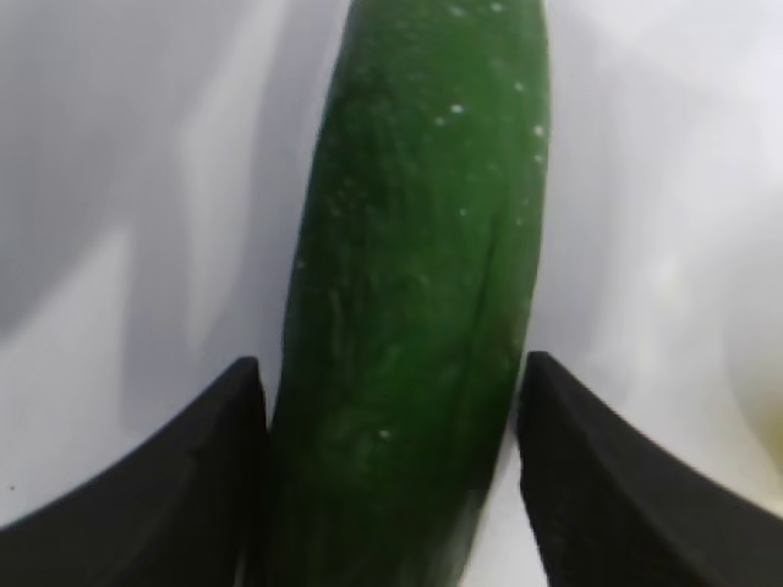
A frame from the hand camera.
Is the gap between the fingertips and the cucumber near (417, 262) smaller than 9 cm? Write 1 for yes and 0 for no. 1
